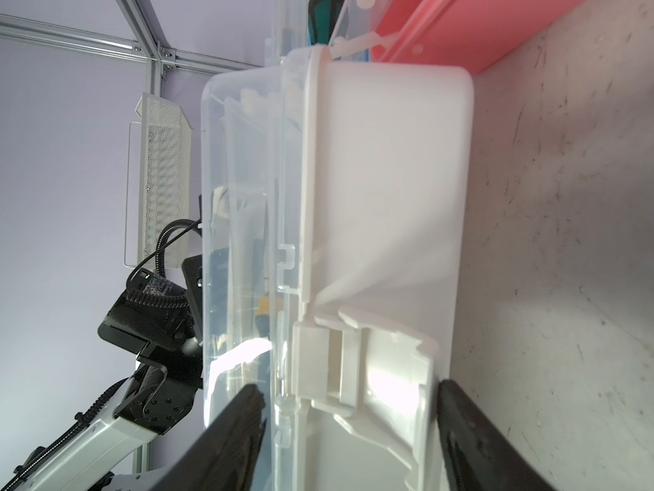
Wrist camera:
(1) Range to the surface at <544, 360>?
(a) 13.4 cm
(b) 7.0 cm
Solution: (a) 13.4 cm
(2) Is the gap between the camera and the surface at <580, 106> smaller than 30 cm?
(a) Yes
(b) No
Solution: (a) Yes
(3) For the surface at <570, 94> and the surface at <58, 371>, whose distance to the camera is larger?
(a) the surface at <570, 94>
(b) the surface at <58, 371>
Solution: (b) the surface at <58, 371>
